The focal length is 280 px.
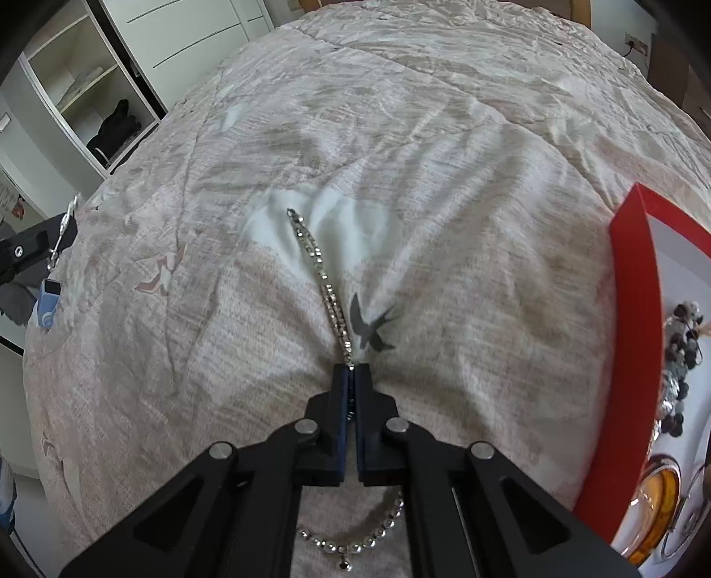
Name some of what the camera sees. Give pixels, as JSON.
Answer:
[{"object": "sparkling silver rhinestone chain", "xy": [323, 277]}]

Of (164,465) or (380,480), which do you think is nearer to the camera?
(380,480)

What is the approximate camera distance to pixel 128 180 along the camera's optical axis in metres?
0.331

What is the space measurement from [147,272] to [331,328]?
0.529ft

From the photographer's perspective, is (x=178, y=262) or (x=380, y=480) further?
(x=178, y=262)

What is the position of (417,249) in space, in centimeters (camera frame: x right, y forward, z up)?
(2.8, 12.4, 1.9)

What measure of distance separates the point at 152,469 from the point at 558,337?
0.231m

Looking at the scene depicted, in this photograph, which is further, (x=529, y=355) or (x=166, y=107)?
(x=166, y=107)

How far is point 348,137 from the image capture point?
183 mm

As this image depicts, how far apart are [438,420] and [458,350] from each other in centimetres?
2.8

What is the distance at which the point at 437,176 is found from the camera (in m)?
0.144

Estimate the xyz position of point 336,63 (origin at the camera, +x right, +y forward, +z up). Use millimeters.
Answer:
(-25, 294, 321)

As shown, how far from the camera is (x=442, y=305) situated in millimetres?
109

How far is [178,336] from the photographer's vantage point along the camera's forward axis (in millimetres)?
136

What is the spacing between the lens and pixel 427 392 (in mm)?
95

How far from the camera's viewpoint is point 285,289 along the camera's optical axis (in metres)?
0.132

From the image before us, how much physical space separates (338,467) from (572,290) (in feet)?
0.383

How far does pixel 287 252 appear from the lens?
144mm
